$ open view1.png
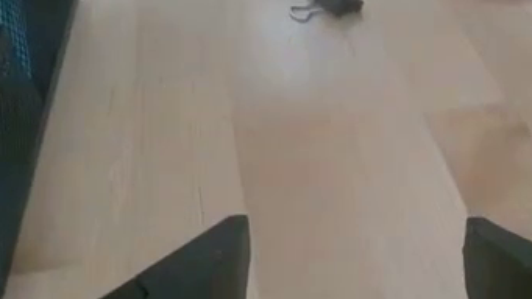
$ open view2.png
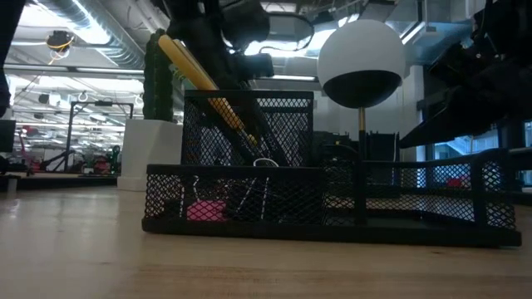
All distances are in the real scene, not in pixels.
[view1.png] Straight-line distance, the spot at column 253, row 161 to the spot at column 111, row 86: 3.6 inches.
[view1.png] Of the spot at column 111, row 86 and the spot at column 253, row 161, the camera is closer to the spot at column 253, row 161.
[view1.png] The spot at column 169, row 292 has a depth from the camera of 2.9 inches.
